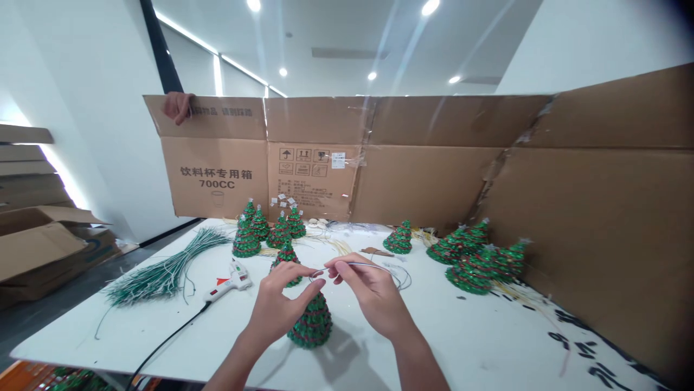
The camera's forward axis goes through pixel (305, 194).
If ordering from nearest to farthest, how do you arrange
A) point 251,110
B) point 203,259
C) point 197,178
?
point 203,259 → point 251,110 → point 197,178

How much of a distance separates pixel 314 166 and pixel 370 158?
0.225 meters

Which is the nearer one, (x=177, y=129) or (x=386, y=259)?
(x=386, y=259)

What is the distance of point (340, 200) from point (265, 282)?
53.4 centimetres

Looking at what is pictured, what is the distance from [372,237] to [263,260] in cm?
48.4

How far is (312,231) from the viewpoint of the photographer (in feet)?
2.521

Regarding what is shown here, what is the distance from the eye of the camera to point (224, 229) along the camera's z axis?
2.410 feet

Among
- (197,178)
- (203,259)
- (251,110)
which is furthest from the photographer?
(197,178)

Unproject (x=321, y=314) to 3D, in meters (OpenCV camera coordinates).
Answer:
(0.030, 0.307, 0.327)

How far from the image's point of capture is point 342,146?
0.649 m

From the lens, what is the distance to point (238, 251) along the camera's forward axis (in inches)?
22.80

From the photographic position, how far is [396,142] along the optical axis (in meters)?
0.621

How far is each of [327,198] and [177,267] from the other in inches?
23.26

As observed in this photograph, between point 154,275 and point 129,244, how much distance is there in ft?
5.502

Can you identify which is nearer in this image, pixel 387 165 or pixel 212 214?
pixel 387 165

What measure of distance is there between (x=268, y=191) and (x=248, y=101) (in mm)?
469

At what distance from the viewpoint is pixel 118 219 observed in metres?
1.574

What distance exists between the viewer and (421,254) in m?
0.653

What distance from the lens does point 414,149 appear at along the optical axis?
622mm

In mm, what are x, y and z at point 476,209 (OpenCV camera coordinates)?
(692, 82, 686)

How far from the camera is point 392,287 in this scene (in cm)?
22.9

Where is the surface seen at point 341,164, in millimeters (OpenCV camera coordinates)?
(140, -156, 675)

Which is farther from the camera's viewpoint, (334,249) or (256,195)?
(256,195)
